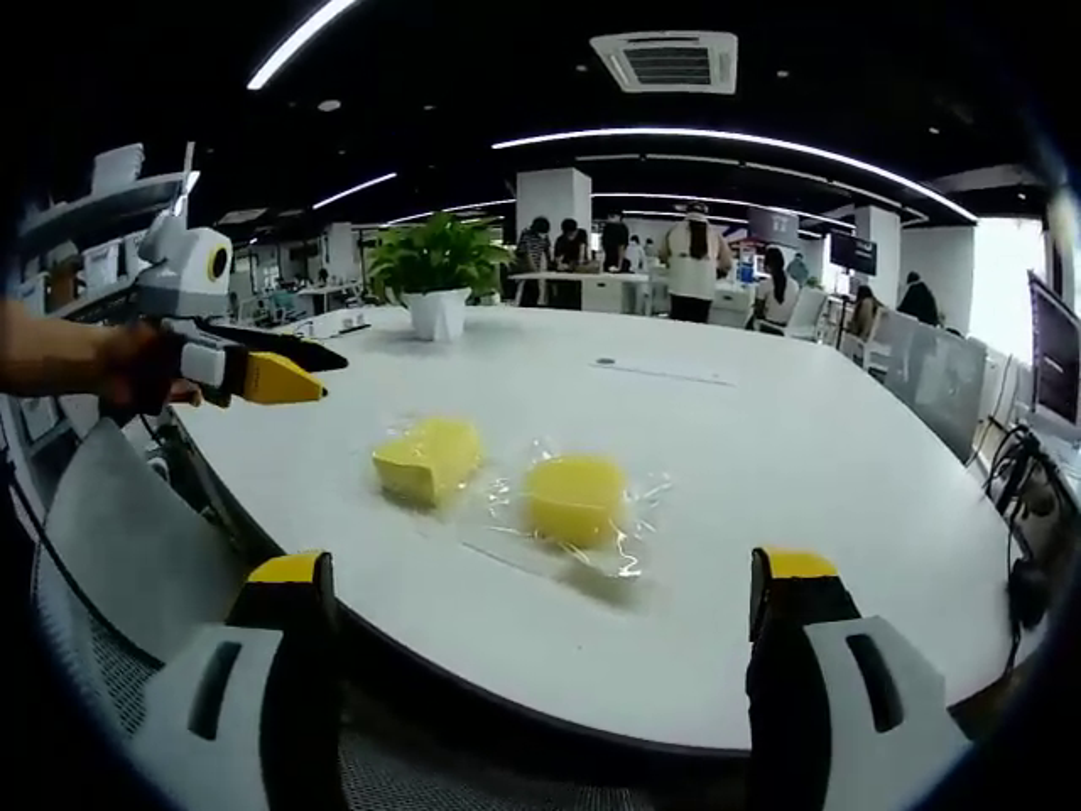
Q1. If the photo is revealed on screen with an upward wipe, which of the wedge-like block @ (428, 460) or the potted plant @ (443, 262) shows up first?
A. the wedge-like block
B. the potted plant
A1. A. the wedge-like block

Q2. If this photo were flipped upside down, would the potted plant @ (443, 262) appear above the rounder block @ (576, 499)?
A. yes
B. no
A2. B. no

